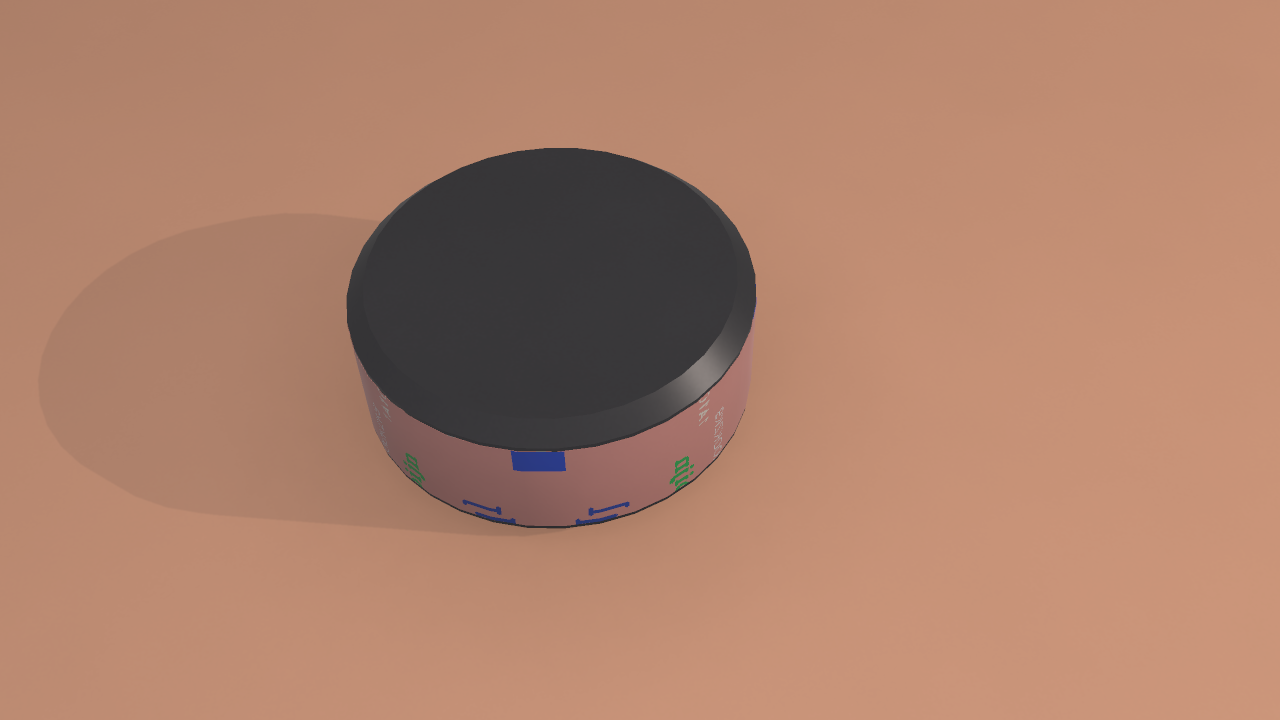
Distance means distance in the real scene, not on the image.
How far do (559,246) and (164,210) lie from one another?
0.392 ft

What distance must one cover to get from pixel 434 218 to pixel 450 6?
130mm

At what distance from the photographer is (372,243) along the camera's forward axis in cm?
29.8

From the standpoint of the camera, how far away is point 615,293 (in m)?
0.286

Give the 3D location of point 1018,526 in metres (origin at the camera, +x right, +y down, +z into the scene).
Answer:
(0.078, 0.034, 0.290)

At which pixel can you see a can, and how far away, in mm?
[554, 336], 279 mm

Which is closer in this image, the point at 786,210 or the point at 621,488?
the point at 621,488

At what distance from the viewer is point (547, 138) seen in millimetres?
371

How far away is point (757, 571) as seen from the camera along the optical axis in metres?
0.284

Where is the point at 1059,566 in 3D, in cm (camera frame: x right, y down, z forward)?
(8.4, 4.2, 28.4)

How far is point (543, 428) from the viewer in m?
0.266

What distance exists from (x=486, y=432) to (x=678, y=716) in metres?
0.064

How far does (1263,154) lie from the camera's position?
0.363 meters

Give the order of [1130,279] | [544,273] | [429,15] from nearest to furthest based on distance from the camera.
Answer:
[544,273]
[1130,279]
[429,15]

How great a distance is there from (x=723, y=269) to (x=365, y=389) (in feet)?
0.255

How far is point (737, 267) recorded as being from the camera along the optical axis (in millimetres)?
291

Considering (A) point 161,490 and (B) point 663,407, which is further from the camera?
(A) point 161,490

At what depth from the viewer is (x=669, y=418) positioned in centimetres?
27.1
